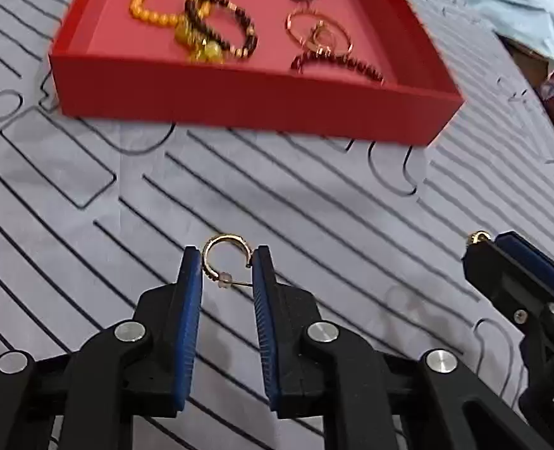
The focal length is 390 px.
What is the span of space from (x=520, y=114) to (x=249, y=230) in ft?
1.003

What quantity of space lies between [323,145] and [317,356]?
17.8 centimetres

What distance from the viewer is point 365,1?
1.062 ft

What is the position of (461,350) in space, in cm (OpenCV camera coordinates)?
(10.8, 7.6, 20.0)

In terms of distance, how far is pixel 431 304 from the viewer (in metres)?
0.209

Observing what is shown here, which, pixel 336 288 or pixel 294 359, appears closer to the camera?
pixel 294 359

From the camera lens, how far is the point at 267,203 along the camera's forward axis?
20.9 cm

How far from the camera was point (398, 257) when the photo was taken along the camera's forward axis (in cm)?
21.7

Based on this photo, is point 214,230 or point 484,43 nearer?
point 214,230

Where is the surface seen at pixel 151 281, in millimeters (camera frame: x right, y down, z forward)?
(-58, 28, 174)

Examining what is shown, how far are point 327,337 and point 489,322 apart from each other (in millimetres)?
187

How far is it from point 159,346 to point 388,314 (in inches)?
6.00

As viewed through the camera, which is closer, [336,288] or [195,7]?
[336,288]

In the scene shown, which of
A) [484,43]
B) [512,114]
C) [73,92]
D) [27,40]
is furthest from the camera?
[484,43]

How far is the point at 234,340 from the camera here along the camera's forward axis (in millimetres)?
174

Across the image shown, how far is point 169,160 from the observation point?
0.667ft

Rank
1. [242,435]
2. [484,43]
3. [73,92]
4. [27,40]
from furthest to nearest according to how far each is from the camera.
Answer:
[484,43] → [27,40] → [73,92] → [242,435]

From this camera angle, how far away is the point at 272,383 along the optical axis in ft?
0.238

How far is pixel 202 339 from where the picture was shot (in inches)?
6.69

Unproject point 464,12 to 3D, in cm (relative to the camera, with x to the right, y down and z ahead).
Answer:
(25.8, -26.2, 41.3)

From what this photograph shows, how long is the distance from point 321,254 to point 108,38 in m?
0.200

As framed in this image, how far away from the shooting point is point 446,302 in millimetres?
212

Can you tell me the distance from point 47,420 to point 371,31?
1.156ft
